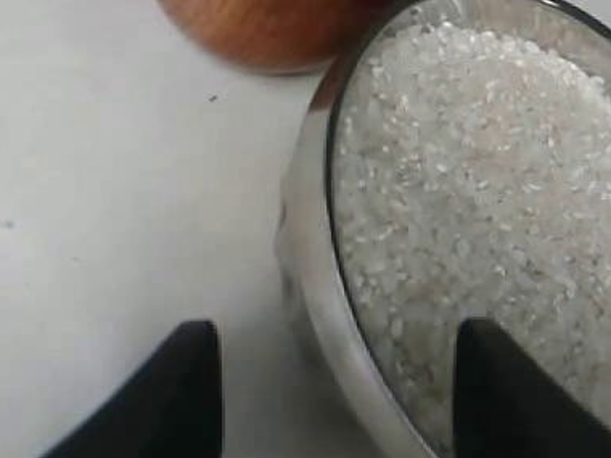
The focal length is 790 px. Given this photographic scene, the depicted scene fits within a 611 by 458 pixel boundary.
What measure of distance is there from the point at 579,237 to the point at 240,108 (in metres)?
0.103

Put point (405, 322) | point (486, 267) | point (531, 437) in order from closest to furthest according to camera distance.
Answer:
point (531, 437) → point (405, 322) → point (486, 267)

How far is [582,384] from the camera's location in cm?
19.3

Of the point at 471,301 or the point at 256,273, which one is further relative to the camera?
the point at 256,273

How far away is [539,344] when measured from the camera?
0.192m

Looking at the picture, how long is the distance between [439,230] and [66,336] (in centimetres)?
9.1

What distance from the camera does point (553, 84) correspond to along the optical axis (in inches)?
8.84

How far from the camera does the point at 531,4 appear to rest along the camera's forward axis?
214 millimetres

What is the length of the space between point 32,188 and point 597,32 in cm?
15.9

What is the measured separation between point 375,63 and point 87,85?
7.8 centimetres

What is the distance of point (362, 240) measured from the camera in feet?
0.541

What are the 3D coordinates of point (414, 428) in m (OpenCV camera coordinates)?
(0.020, 0.037, 0.151)

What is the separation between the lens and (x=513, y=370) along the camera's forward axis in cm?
9.9

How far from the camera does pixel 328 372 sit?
166 mm

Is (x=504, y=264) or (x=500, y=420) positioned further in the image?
(x=504, y=264)

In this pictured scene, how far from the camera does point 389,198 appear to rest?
0.583 ft

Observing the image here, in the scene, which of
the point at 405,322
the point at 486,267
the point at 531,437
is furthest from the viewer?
the point at 486,267

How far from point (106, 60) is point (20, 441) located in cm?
9.9

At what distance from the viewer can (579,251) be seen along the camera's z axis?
21.1cm

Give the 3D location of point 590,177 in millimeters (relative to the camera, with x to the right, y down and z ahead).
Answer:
(80, -14, 220)

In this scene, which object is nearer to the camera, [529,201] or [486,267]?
[486,267]

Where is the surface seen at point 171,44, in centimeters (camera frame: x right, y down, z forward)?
(-3.9, -5.4, 22.8)
